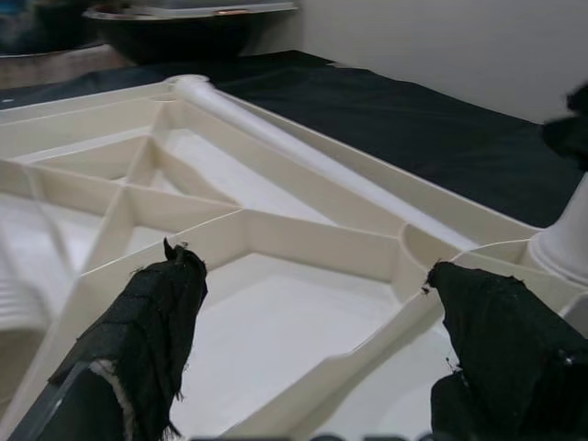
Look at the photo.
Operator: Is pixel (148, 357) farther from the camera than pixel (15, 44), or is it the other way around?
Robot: pixel (15, 44)
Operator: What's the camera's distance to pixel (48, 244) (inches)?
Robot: 10.4
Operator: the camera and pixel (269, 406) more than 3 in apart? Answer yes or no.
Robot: yes
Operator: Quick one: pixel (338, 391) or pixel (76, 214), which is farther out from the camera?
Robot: pixel (76, 214)
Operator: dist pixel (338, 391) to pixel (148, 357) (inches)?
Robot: 4.7
